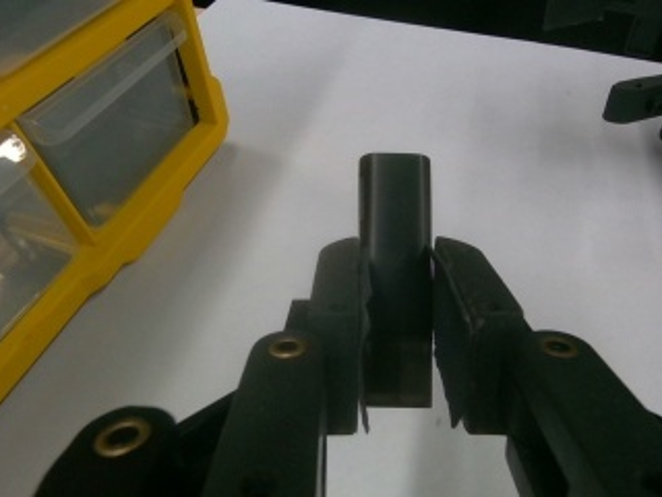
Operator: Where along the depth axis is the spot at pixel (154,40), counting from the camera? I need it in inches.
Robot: That's 9.9 in.
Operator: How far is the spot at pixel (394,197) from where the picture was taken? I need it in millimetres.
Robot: Depth: 98 mm.
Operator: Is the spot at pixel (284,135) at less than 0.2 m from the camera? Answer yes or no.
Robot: no
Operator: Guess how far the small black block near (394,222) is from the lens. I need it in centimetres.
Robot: The depth is 9.7 cm.
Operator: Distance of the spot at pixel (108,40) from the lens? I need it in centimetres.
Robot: The depth is 22.4 cm.
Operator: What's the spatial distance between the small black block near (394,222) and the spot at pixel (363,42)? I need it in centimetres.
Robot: Just about 40.4 cm.
